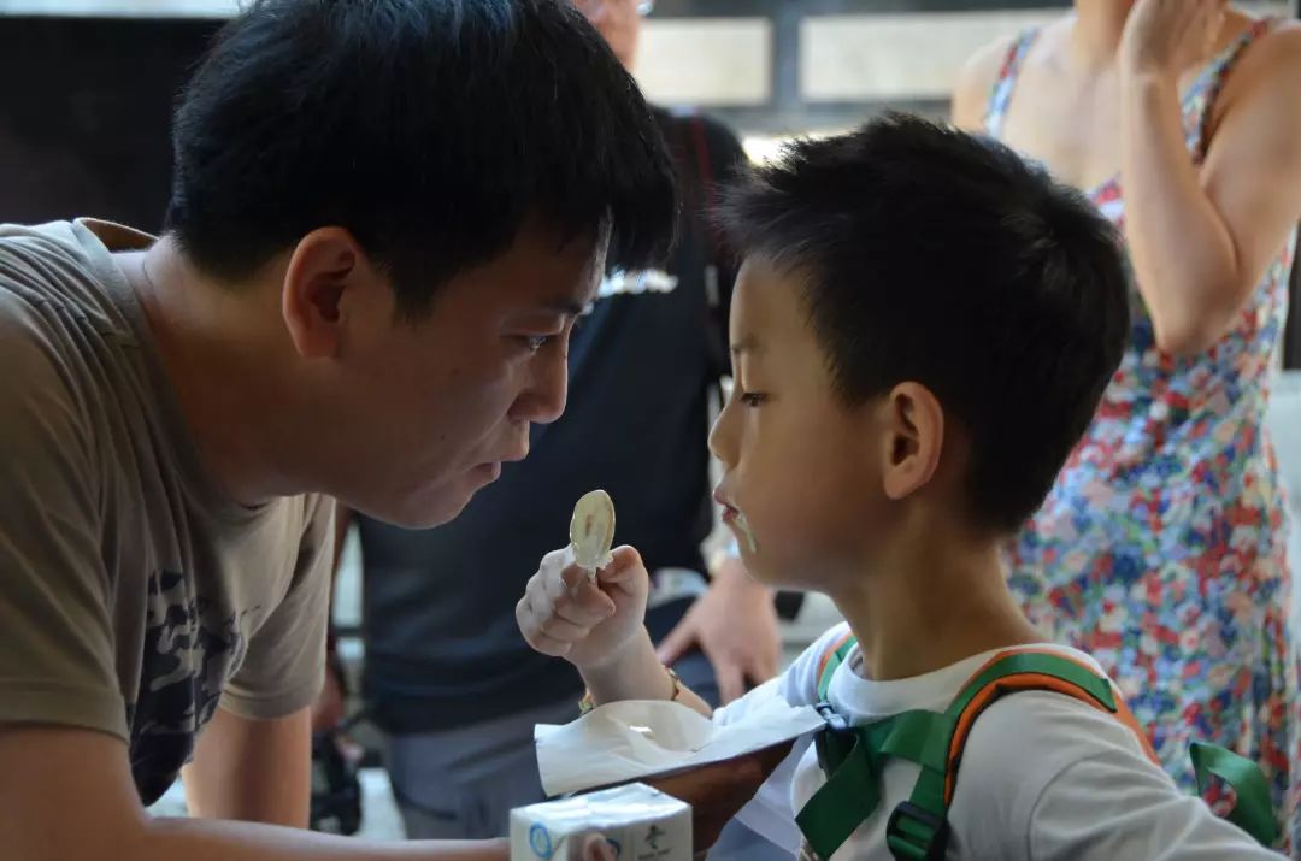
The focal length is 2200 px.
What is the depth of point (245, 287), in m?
0.986
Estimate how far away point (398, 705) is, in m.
1.413
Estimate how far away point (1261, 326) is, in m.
1.303
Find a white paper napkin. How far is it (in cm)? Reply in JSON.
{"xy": [661, 739], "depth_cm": 99.4}
